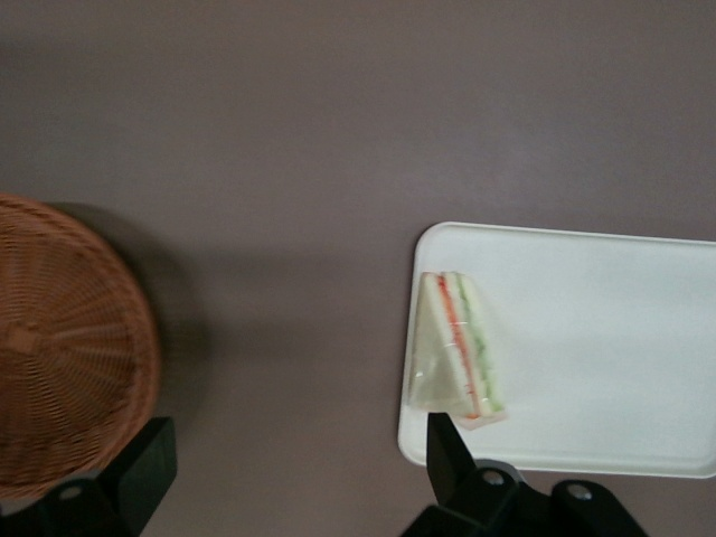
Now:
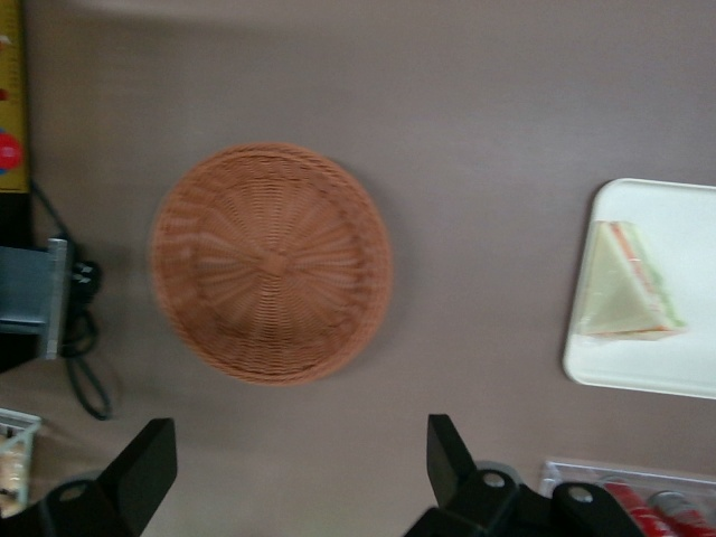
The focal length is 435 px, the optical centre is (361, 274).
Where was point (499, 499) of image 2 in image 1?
on the gripper
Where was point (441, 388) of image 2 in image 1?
[257, 477]
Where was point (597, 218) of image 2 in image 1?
[422, 269]
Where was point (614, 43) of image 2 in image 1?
[422, 60]
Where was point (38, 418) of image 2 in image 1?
out of view
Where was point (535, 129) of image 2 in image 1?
[338, 164]
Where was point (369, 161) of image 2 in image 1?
[139, 208]
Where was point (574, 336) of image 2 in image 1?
[406, 409]
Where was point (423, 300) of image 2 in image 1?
[224, 374]
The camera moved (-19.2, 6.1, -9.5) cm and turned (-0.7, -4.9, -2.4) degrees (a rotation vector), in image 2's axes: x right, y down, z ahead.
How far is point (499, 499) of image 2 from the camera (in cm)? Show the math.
Same point in image 1: it moves with the camera, so can't triangulate
Estimated depth ≈ 9.5 cm
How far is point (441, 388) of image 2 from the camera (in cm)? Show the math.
Same point in image 1: (257, 477)
Lens distortion: small
Without the rotation = (257, 477) rotated by (0.7, 4.9, 2.4) degrees = (288, 463)
Disparity in x = 288 − 441 = -153 px
Pixels from centre = 288 − 361 = -73 px
Depth = (focal length × move right − pixels from centre × move ahead) ÷ disparity = (435 × (-19.2) − (-73) × (-9.5)) ÷ (-153) = (-8352 − 693.5) ÷ (-153) = -9045.5 ÷ (-153) = 59.1 cm
